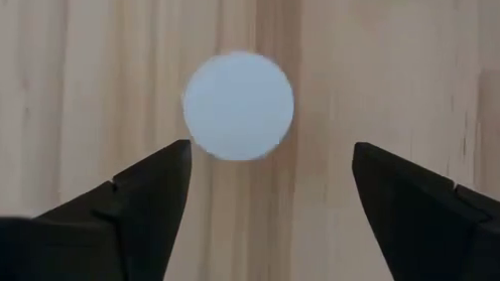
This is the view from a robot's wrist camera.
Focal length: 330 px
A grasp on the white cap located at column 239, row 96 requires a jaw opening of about 4.4 cm.
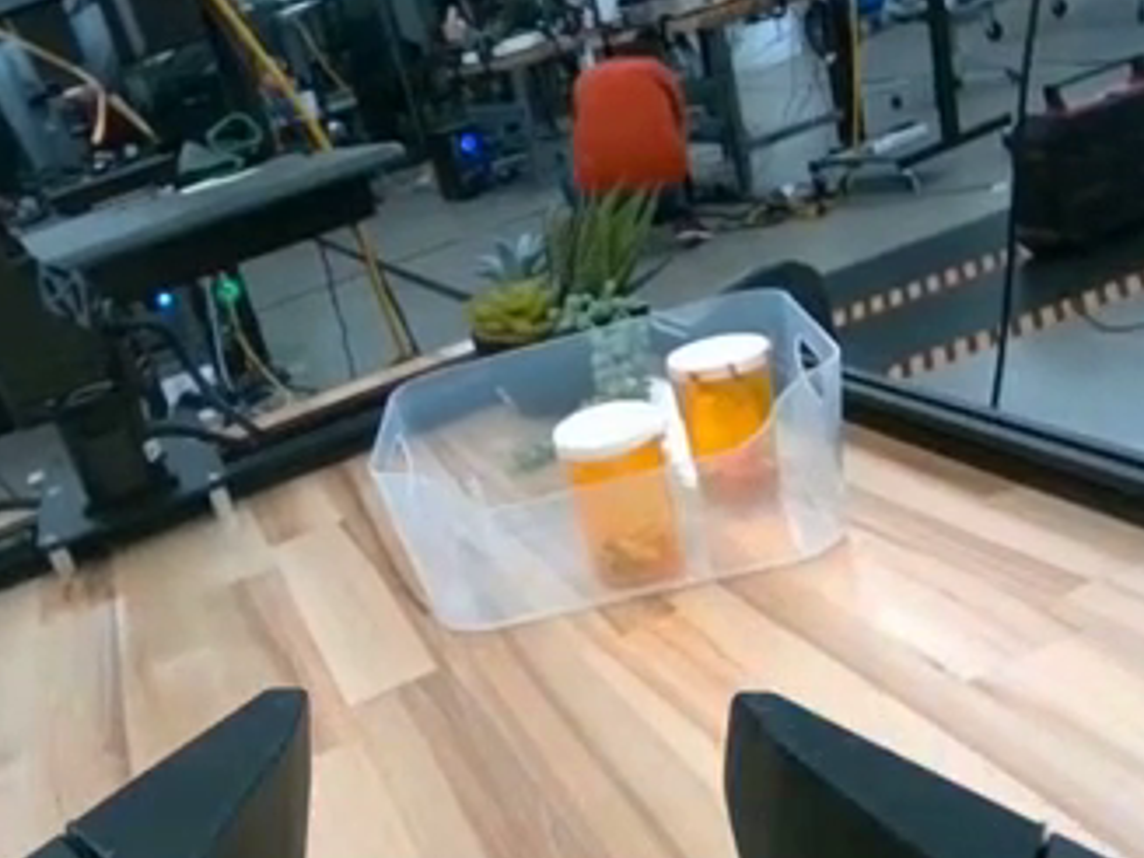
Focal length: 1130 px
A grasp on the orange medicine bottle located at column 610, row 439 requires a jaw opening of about 4.0 cm.
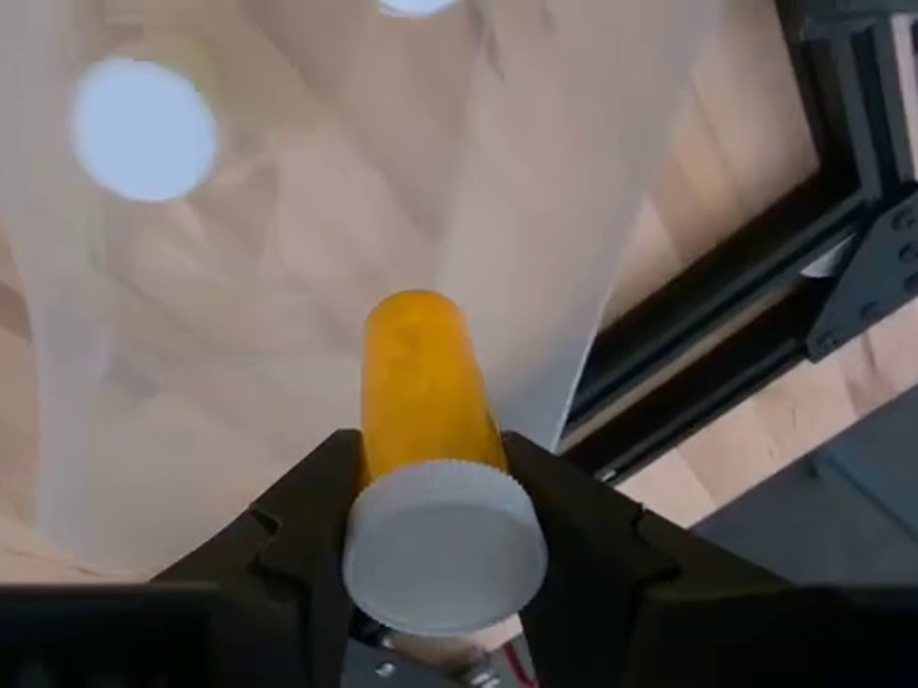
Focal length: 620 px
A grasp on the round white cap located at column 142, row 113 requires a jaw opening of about 2.8 cm.
